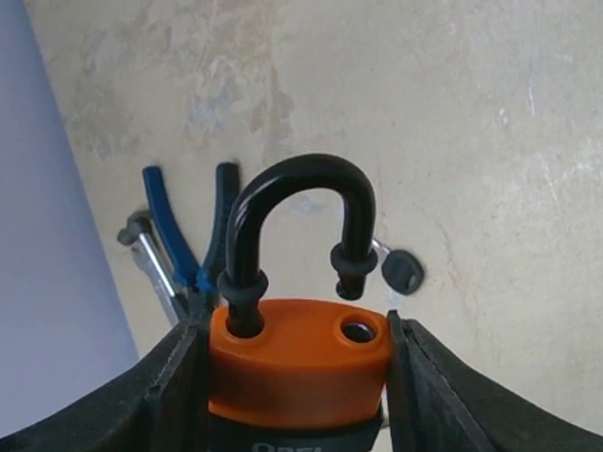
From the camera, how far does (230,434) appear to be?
137 mm

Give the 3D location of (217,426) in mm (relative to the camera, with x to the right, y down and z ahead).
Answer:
(-19, 45, 137)

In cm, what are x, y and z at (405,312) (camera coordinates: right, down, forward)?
(6.7, 5.6, 39.5)

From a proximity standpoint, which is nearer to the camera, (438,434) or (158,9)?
(438,434)

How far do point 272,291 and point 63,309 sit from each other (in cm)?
26.9

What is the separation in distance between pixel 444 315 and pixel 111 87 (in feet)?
1.255

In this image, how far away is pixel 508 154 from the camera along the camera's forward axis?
0.330 meters

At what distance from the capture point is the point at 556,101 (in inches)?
12.11

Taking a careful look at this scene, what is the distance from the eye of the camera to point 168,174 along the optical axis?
0.539 m

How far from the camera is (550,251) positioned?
1.062 ft

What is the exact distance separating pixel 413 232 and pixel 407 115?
0.239 ft

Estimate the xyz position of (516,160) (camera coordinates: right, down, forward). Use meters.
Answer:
(0.117, -0.036, 0.327)

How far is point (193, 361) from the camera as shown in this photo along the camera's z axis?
0.121 metres

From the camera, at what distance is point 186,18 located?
19.12 inches

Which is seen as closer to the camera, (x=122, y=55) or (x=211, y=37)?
(x=211, y=37)

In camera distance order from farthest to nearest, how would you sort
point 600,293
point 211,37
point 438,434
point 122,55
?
point 122,55
point 211,37
point 600,293
point 438,434

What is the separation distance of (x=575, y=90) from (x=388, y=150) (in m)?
0.117

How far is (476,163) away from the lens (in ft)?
1.126

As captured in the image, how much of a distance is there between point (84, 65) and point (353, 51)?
333 millimetres

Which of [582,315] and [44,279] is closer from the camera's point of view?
[582,315]

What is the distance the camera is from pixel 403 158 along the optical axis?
37.4 centimetres

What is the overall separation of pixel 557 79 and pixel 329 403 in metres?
0.242

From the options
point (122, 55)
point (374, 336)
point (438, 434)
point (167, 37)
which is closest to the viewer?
point (438, 434)
